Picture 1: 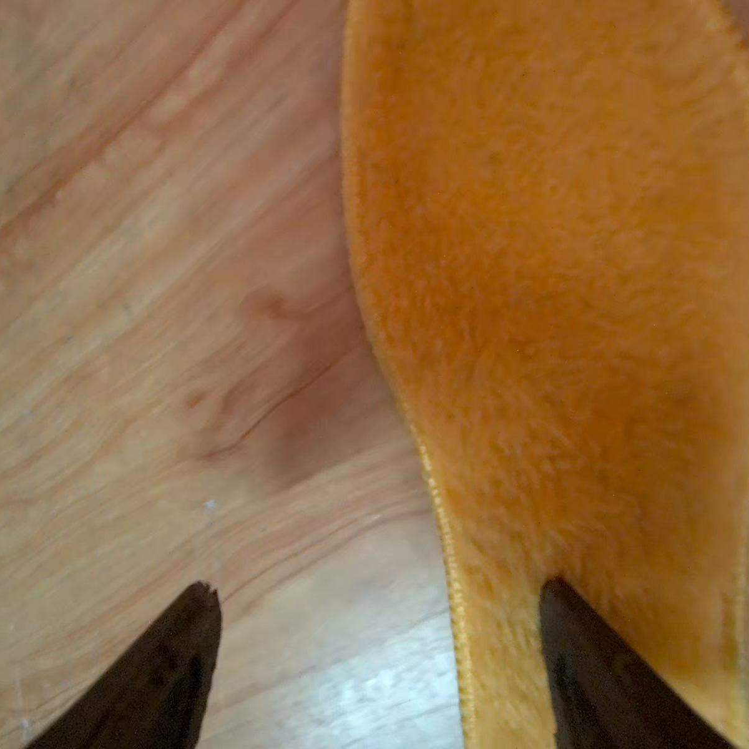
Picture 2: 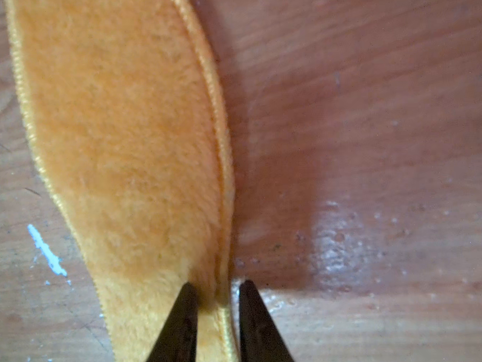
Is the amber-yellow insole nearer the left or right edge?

left

